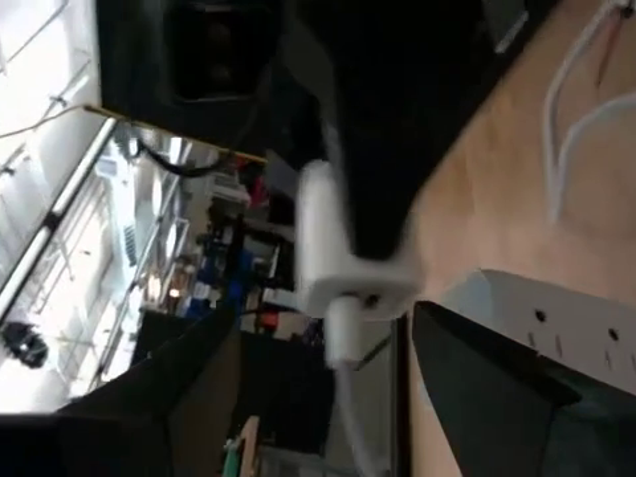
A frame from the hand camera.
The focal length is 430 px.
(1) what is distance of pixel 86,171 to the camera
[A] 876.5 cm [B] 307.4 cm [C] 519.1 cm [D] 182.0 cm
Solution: B
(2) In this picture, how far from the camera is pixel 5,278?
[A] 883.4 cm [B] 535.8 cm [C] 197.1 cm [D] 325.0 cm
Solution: D
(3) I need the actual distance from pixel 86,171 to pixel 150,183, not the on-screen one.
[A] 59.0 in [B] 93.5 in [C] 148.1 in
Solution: A
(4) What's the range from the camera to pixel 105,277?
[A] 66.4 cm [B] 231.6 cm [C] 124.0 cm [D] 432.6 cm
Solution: D
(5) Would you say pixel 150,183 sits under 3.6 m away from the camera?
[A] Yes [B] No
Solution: B
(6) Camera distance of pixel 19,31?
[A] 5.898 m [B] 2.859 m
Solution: B
